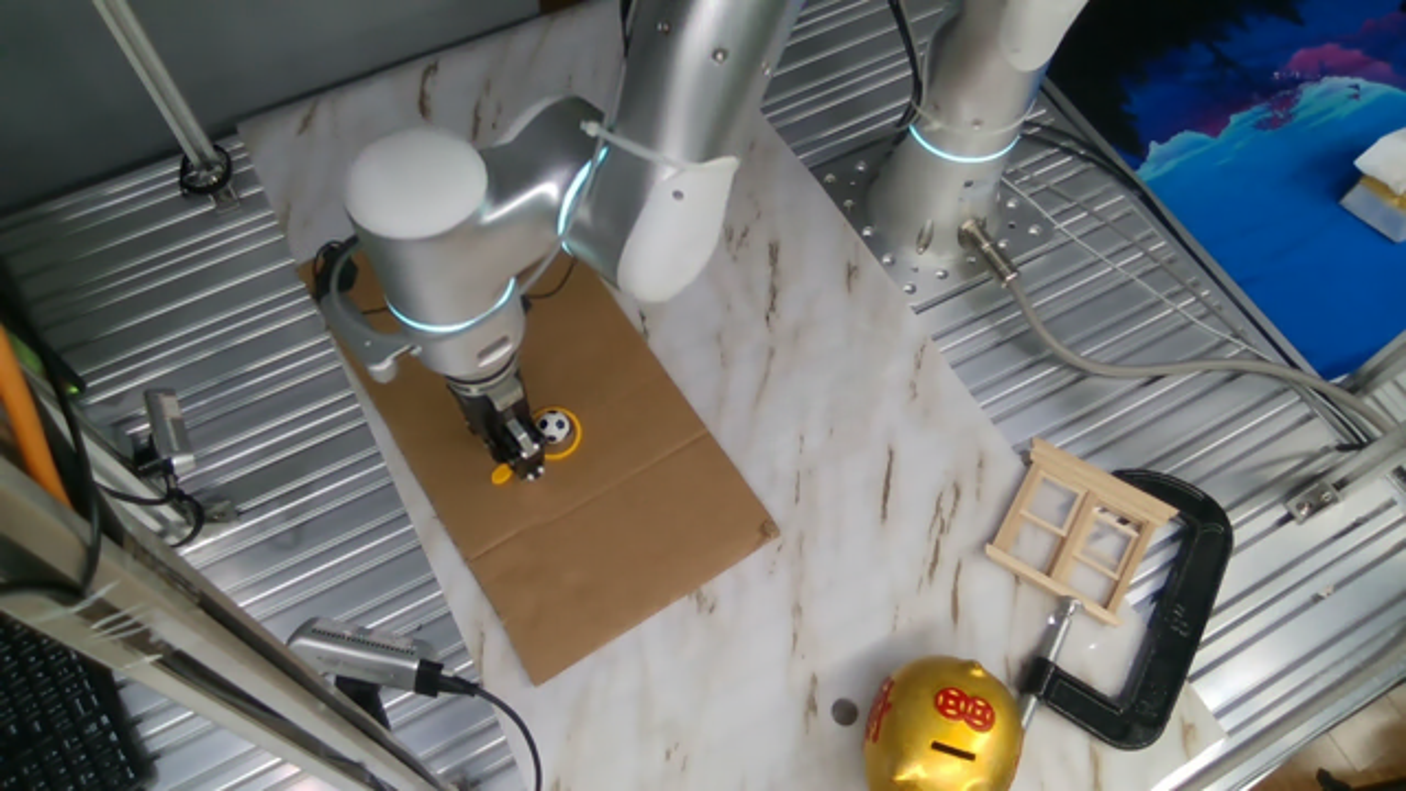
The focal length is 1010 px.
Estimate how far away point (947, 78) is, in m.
1.002
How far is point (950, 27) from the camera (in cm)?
98.2
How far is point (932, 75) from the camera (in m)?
1.020
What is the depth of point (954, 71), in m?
0.991
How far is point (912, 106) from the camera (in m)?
1.081
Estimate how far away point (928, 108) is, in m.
1.049
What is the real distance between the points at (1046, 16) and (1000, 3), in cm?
4.3
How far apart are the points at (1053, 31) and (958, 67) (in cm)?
9.2
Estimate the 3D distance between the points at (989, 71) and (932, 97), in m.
0.077
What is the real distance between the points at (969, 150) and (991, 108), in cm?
6.1
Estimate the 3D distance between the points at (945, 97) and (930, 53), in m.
0.047
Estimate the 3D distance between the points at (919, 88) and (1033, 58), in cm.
13.1
